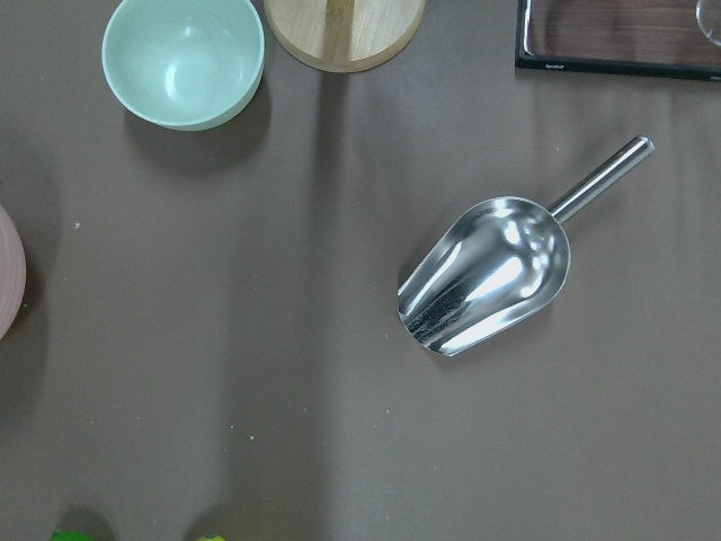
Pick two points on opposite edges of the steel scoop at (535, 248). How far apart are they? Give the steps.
Actual size ≈ 8.5 cm
Edges: (508, 197), (558, 292)
Size in pixels = √((558 − 508)² + (292 − 197)²) = 107 px
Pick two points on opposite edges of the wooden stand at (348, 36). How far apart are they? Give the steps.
Actual size ≈ 12.4 cm
Edges: (276, 36), (411, 36)
Size in pixels = 411 − 276 = 135 px
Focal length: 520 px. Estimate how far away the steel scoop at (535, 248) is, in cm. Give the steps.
Distance = focal length × actual size ÷ size in pixels = 520 × 8.5 ÷ 107 = 41.3 cm
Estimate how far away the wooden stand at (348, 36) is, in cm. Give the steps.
Distance = focal length × actual size ÷ size in pixels = 520 × 12.4 ÷ 135 = 47.8 cm
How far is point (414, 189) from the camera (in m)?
0.465
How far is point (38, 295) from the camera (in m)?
0.464
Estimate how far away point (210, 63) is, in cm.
47.3
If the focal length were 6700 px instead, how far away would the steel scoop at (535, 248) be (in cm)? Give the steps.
Distance = focal length × actual size ÷ size in pixels = 6700 × 8.5 ÷ 107 = 532.2 cm
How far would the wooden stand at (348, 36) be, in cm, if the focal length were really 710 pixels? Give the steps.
Distance = focal length × actual size ÷ size in pixels = 710 × 12.4 ÷ 135 = 65.2 cm
